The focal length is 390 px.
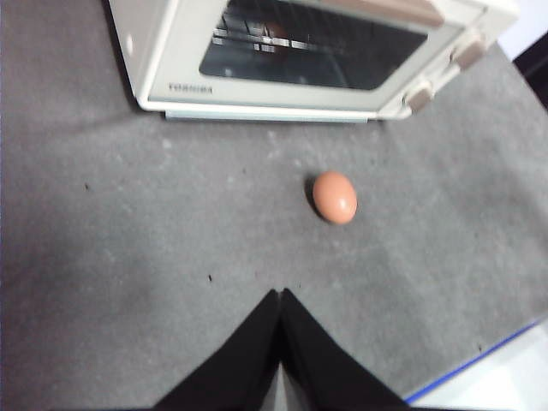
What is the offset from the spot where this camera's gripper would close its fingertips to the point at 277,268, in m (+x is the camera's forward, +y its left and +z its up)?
(0.245, 0.003, -0.030)

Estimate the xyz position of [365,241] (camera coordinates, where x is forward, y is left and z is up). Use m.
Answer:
(0.440, -0.096, -0.040)

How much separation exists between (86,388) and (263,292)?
0.15 metres

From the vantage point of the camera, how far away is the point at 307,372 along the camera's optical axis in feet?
0.25

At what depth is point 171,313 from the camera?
30.3cm

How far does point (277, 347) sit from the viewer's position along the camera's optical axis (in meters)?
0.11

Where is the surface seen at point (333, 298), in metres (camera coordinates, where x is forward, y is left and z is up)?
(0.383, -0.052, -0.091)

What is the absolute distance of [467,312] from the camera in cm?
46.6

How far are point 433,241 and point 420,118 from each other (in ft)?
0.75

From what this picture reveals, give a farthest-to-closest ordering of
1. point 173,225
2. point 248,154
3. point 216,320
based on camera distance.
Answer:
point 248,154 > point 173,225 > point 216,320

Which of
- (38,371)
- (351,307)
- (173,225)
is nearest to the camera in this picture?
(38,371)

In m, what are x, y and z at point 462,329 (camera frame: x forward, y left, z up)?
(0.447, -0.209, -0.141)

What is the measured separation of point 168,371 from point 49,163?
0.19 meters

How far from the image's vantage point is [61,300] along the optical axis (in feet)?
0.89

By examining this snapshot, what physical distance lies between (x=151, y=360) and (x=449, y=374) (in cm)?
30.3

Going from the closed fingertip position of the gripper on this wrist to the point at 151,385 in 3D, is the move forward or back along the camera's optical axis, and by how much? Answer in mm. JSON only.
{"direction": "forward", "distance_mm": 152}

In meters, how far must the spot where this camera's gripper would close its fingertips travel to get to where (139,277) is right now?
0.21

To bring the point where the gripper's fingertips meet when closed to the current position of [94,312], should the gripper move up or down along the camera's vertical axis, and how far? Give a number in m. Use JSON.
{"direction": "down", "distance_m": 0.046}

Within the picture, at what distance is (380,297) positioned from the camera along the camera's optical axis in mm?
412

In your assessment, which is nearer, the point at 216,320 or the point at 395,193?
the point at 216,320

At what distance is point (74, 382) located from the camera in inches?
10.02

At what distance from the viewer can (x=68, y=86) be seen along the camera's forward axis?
0.35 m

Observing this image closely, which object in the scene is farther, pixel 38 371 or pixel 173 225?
pixel 173 225

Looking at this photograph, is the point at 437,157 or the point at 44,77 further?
the point at 437,157

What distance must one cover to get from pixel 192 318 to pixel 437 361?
26.5 cm

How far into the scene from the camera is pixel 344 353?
0.259 ft

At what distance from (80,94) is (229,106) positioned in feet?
0.44
